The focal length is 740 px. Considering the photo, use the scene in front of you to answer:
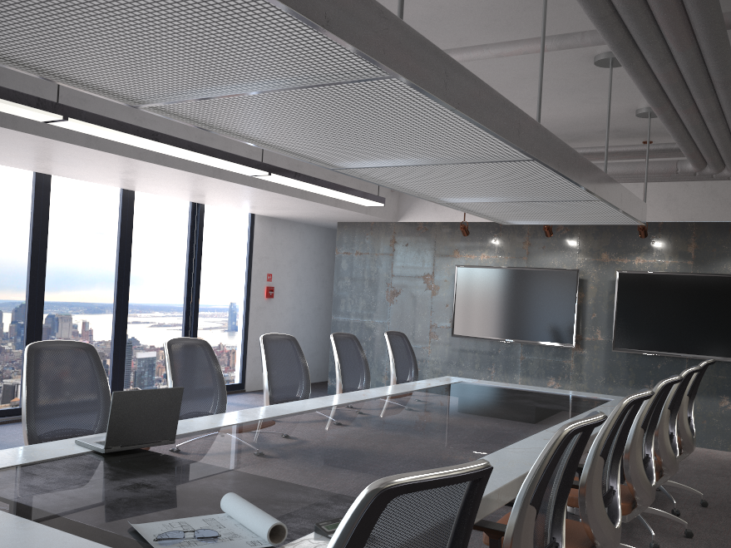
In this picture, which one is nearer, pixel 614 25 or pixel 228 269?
pixel 614 25

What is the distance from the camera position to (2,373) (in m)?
7.35

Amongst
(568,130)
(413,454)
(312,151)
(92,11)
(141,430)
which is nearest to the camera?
(92,11)

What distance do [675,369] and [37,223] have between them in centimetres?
720

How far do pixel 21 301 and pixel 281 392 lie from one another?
3.59 metres

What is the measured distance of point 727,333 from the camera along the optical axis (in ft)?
26.7

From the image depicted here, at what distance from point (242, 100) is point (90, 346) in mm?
1760

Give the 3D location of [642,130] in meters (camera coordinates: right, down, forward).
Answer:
(2.85, -1.47, 7.70)

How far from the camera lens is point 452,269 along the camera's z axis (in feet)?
32.6

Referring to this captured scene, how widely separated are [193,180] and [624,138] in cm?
462

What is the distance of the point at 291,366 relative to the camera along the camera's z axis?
18.4ft

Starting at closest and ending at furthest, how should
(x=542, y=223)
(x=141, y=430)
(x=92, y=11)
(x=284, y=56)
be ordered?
(x=92, y=11) < (x=284, y=56) < (x=141, y=430) < (x=542, y=223)

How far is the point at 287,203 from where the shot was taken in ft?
29.1

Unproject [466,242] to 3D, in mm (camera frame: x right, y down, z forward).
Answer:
(1337, -419, 9854)

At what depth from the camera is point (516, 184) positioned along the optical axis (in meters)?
5.04

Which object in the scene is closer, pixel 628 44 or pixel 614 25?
pixel 614 25

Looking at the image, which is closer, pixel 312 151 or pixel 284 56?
pixel 284 56

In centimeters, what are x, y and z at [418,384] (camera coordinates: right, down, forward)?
(46, 96, 639)

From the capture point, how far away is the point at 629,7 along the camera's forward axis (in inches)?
126

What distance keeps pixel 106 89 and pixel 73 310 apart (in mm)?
5519

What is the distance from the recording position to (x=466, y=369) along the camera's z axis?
32.0ft

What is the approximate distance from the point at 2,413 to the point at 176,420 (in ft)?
15.9

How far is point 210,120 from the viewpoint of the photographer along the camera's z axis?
3.61 m
